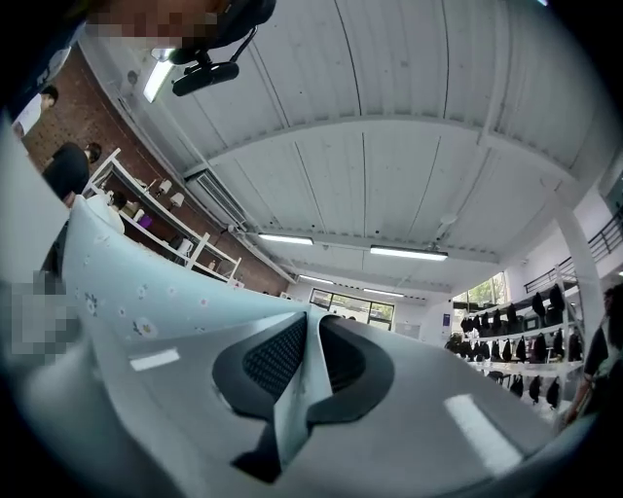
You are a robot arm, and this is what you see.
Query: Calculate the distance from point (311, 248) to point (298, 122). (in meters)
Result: Approximately 2.761 m
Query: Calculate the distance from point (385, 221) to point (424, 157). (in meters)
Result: Approximately 1.082 m
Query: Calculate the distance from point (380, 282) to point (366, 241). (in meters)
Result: Approximately 1.999 m
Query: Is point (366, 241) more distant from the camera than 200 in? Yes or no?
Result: No
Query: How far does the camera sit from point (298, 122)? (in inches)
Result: Approximately 47.8 in
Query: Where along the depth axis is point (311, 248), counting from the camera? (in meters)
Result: Approximately 3.632 m
